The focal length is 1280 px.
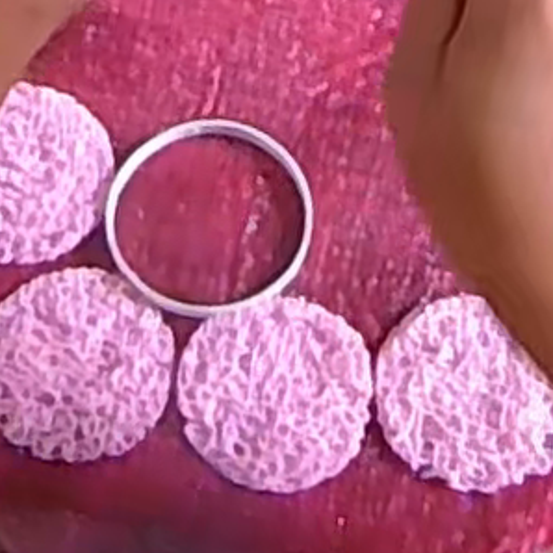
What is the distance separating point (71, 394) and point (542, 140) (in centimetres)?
26.6

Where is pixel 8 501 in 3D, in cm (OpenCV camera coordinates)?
(-10.9, 9.2, 52.1)

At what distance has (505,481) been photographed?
52.9cm

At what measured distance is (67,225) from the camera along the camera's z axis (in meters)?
0.556

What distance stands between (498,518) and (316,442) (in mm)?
79

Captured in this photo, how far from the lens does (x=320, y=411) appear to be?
53.3 centimetres

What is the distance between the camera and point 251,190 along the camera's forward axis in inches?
22.22

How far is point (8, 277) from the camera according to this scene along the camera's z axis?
55.2 cm

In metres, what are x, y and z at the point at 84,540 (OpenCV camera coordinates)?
(-0.077, 0.106, 0.517)

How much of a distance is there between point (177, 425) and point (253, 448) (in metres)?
0.033

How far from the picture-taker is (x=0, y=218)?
0.552 metres

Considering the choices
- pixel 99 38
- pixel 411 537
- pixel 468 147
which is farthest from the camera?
pixel 99 38

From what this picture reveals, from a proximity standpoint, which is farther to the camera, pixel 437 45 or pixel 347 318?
pixel 347 318

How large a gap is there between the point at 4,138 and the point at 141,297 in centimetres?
9.5

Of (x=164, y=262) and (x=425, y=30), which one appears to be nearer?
(x=425, y=30)

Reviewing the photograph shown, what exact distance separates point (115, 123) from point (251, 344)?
120 mm

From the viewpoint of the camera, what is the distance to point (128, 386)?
0.535 metres

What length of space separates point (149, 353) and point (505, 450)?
5.98 inches

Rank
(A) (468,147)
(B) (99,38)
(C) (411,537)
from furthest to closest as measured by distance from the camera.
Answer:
(B) (99,38)
(C) (411,537)
(A) (468,147)

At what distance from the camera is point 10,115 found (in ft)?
1.840

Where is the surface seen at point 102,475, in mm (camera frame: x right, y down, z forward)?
(-71, 82, 526)

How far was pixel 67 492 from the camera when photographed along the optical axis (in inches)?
20.59

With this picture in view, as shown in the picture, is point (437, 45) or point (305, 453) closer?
point (437, 45)
